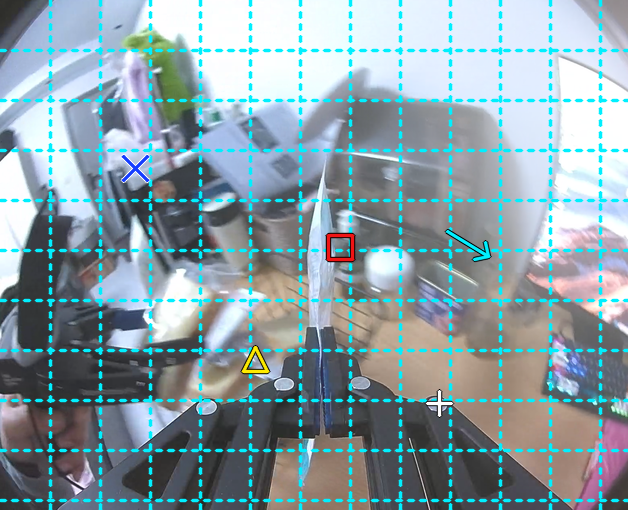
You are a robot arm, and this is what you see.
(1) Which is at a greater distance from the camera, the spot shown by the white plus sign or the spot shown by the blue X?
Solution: spot shown by the blue X
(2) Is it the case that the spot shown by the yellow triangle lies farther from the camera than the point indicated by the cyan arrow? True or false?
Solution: False.
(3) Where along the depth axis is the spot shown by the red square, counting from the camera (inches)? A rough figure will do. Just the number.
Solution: 17
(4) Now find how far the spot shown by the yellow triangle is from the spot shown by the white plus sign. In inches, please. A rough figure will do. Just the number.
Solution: 10
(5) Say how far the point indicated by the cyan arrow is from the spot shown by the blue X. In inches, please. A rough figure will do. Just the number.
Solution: 28
